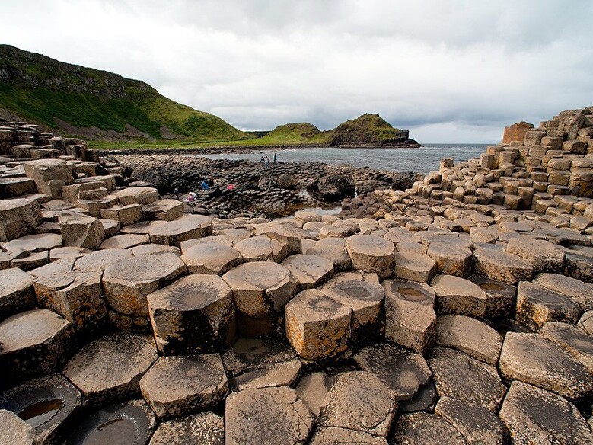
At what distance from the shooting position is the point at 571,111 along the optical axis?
10.7 metres

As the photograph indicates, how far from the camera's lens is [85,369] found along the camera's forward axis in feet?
7.76

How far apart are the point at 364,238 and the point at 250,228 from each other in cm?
229

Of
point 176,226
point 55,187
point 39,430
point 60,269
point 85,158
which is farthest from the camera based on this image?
point 85,158

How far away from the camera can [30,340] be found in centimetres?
223

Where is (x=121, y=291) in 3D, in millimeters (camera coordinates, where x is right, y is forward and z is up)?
(-1778, 2711, -695)

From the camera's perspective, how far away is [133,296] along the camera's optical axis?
8.92 ft

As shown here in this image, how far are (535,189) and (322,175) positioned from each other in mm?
14994

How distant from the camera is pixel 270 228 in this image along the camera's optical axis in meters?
4.57

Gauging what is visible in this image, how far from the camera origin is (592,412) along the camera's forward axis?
2.53m

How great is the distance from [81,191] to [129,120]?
285ft

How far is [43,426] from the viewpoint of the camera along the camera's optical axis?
74.8 inches

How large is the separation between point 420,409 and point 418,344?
0.62 m

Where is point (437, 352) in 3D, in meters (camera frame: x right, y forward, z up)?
(1.50, 3.08, -1.40)

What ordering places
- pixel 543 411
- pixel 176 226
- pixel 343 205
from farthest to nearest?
pixel 343 205, pixel 176 226, pixel 543 411

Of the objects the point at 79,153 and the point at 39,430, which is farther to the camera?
the point at 79,153

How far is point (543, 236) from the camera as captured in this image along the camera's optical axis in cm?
616

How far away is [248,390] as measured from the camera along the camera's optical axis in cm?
235

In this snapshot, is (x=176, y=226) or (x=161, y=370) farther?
(x=176, y=226)

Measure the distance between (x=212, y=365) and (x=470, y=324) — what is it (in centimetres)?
296

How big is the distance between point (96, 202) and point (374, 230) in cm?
559

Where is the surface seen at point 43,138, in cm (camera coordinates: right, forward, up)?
(-1029, 1068, 341)

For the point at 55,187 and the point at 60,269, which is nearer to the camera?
the point at 60,269
